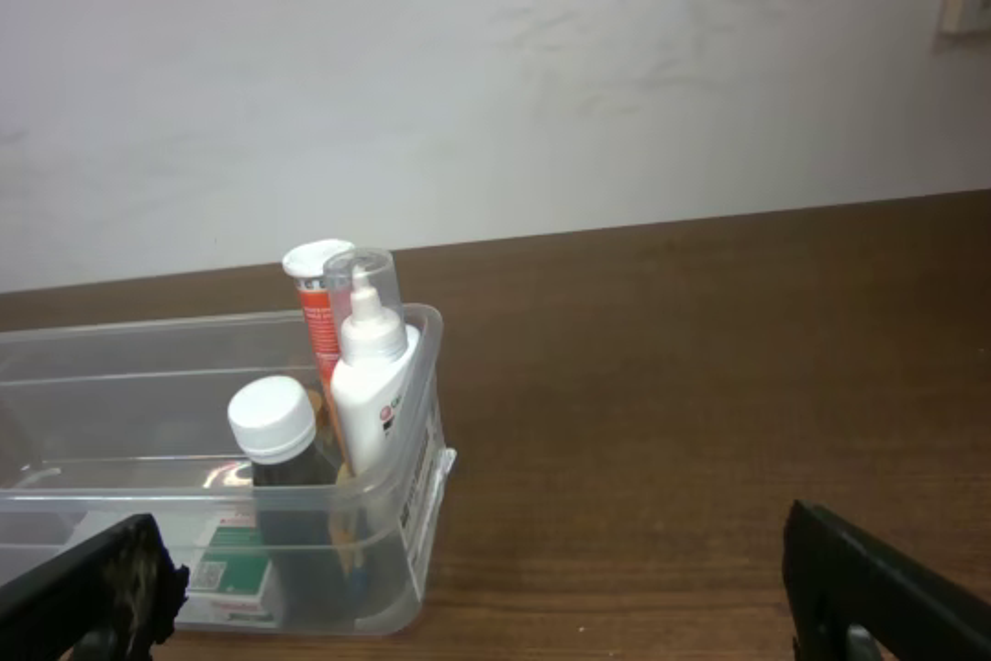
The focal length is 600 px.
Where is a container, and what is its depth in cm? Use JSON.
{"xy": [48, 432], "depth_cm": 38.4}
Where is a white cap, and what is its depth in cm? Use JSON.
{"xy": [268, 410], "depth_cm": 22.0}
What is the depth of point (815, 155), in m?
0.55
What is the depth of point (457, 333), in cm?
46.6
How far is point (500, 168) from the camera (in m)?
0.59
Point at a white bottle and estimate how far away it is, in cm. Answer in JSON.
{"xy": [378, 340], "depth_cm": 25.1}
